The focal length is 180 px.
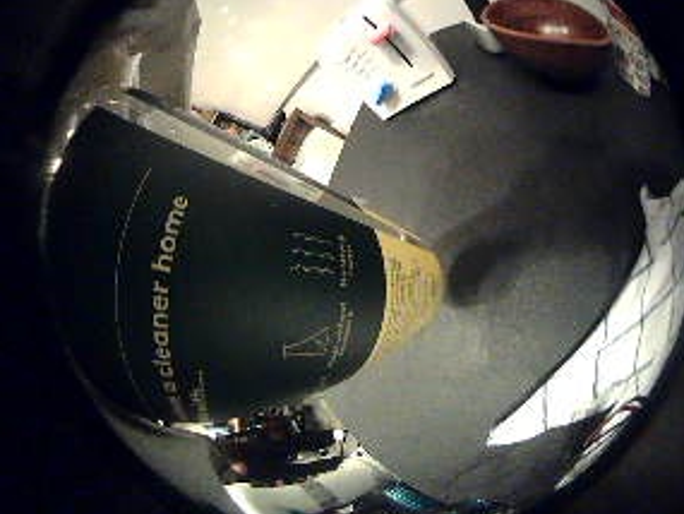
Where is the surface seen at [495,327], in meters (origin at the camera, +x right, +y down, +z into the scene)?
(0.140, 0.076, 0.129)

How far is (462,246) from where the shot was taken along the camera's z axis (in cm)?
16.5

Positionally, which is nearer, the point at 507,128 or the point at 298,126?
the point at 507,128

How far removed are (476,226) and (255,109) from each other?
1581mm

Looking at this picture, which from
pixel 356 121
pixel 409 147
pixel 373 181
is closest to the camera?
pixel 409 147

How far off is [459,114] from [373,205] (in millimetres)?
198

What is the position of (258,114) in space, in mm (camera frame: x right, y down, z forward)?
(-715, -1069, 1064)

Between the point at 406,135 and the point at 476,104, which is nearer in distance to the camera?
the point at 476,104

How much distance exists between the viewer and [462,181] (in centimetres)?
16.6

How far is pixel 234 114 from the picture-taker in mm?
1125

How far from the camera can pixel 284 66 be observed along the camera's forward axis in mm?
526

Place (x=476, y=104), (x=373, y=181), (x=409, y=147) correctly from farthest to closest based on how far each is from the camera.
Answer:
(x=373, y=181) > (x=409, y=147) > (x=476, y=104)

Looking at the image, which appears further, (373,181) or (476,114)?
(373,181)

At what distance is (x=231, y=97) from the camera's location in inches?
34.39

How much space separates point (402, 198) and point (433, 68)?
21.5 centimetres

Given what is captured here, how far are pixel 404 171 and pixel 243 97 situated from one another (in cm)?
140.2

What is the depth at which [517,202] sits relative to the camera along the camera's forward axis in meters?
0.117

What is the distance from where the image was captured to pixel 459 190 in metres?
0.169

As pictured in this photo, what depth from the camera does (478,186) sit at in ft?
0.491

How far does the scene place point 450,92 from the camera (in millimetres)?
170

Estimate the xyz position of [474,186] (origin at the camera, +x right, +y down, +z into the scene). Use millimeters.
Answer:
(147, -74, 155)

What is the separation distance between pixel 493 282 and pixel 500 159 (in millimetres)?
134
